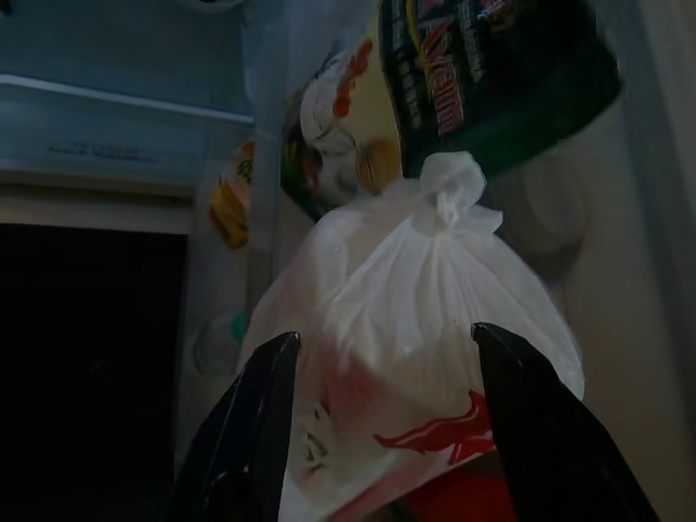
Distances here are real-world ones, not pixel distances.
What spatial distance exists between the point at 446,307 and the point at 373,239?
0.031 metres

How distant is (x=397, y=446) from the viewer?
0.143 meters

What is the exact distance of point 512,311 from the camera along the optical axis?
4.95 inches

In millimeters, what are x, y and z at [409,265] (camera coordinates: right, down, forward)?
(18, 3, 130)

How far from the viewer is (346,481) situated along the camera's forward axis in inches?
6.12

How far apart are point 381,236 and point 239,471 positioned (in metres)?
0.083

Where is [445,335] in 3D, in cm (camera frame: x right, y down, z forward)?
(2.6, 2.2, 11.9)

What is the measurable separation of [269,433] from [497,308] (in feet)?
0.244

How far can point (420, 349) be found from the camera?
12.2cm

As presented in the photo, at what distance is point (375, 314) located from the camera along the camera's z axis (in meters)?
0.125

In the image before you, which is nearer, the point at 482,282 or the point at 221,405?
the point at 221,405

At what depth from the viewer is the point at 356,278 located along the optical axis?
128 millimetres

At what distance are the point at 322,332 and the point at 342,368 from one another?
0.015 metres

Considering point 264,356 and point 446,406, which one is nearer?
point 264,356

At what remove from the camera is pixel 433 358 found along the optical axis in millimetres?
122

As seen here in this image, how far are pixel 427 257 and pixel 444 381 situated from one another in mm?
36

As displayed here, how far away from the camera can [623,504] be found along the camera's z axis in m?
0.066

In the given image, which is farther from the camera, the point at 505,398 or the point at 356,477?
the point at 356,477

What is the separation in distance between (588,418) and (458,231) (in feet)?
0.255

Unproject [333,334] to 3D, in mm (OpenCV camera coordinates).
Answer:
(-4, 24, 131)

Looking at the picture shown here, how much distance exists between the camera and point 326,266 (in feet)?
0.437
